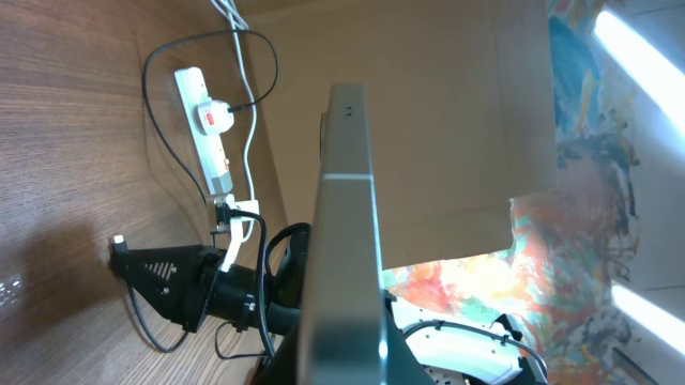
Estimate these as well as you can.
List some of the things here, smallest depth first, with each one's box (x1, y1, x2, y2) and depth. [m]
1. white power plug: [197, 101, 234, 136], 0.521 m
2. white power strip: [174, 67, 232, 196], 0.524 m
3. brown cardboard sheet: [248, 0, 555, 267], 0.929 m

